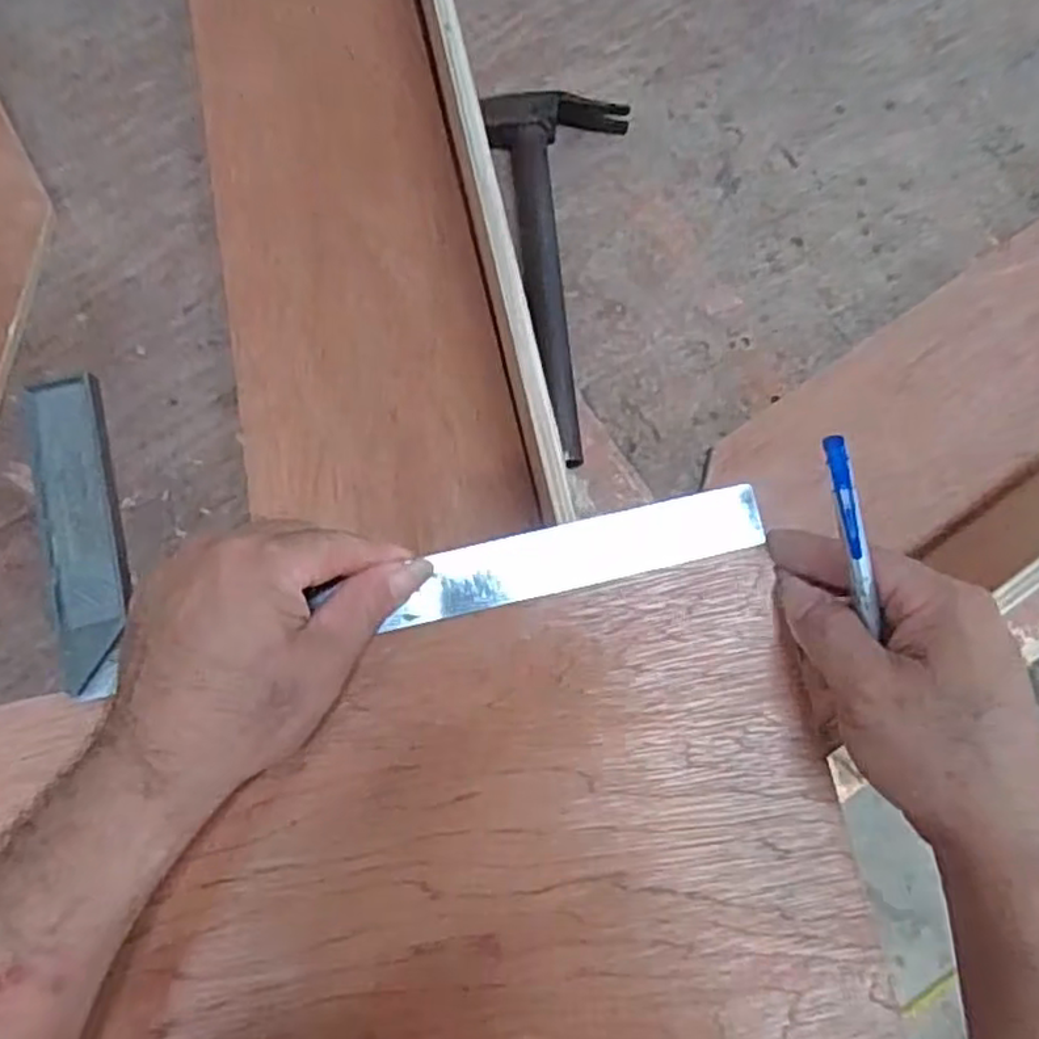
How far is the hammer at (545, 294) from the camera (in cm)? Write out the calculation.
Edges: (490, 95), (580, 465)
True size across the line of sight: about 28.4 cm
Apparent size = sqrt((580 - 490)^2 + (465 - 95)^2) = 381 px
Focal length: about 840 px
Distance from the camera = focal length * true size / apparent size = 840 * 28.4 / 381 = 62.6 cm
